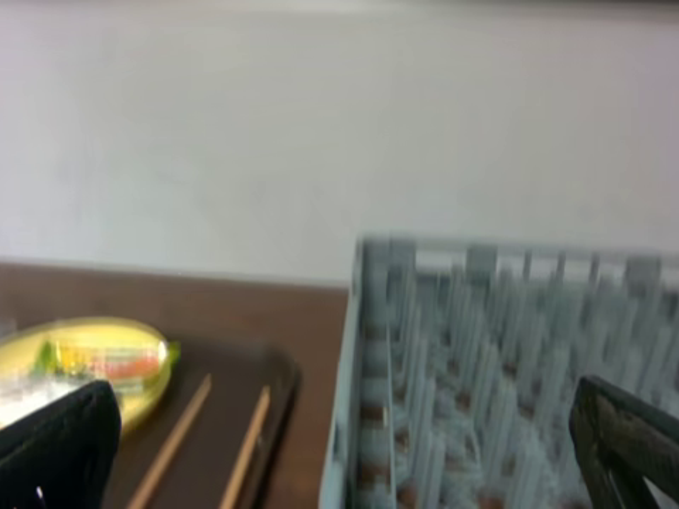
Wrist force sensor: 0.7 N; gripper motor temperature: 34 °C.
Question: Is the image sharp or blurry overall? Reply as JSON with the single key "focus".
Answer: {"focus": "blurry"}

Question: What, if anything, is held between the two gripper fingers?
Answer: Nothing is held between the gripper fingers.

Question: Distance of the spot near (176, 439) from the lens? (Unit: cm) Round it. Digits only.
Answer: 36

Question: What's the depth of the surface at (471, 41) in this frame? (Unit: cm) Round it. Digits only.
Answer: 53

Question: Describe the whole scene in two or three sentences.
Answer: A grey rack with rows of upright prongs stands on a brown surface in front of a plain pale wall. To its left are a dark tray with two thin wooden sticks and a yellow dish holding a colourful wrapped item. Dark gripper fingers show at the lower left and lower right edges.

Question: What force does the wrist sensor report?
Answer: The wrist sensor reports a force of 0.7 N.

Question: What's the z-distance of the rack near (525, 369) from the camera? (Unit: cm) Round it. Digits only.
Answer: 44

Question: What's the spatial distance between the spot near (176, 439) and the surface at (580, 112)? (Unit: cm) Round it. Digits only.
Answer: 56

